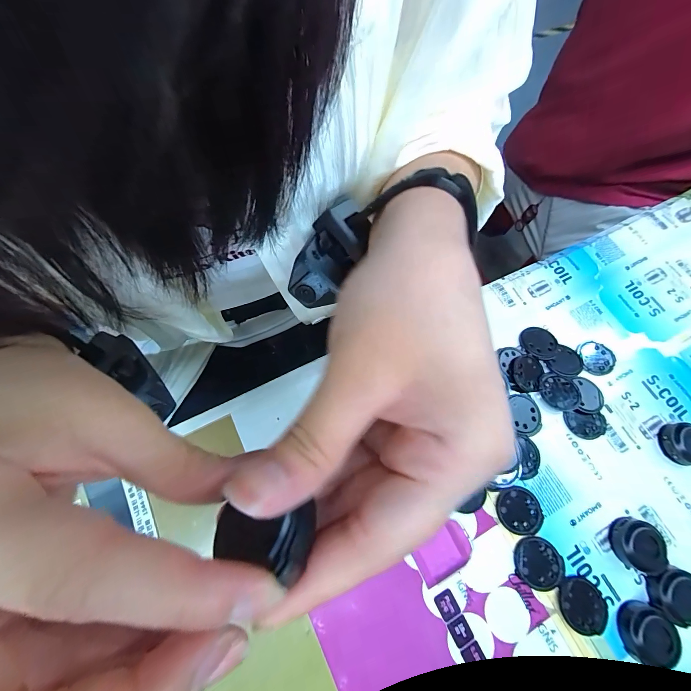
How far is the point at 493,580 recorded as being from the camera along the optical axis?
0.205m

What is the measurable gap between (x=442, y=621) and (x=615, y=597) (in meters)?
0.114

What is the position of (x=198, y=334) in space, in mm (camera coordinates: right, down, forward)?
(-96, -7, 210)

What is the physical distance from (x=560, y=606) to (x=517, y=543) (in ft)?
0.133

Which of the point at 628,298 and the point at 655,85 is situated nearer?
the point at 628,298

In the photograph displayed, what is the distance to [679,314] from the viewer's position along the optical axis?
288mm

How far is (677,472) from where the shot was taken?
23.5 cm

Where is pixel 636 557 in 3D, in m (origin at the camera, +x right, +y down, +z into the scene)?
(0.192, 0.140, 0.211)

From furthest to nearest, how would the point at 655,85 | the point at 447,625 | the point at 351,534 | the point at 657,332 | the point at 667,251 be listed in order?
the point at 655,85, the point at 667,251, the point at 657,332, the point at 447,625, the point at 351,534

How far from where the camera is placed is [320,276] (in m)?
0.164

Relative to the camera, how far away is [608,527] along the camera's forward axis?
0.220 meters

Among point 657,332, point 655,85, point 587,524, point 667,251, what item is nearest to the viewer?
point 587,524

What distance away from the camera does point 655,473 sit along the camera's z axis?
235 mm

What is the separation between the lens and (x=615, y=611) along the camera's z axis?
20.2 centimetres

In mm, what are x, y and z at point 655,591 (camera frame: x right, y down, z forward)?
(197, 157, 204)

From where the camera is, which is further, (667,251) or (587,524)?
(667,251)

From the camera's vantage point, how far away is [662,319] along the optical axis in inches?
11.18

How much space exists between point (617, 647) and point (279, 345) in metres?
0.313

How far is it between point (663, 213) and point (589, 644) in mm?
391

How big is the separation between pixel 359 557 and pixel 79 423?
82 millimetres

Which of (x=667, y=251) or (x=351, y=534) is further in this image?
(x=667, y=251)

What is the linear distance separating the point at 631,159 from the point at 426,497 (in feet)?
2.581

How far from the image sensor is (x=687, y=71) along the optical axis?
460 mm
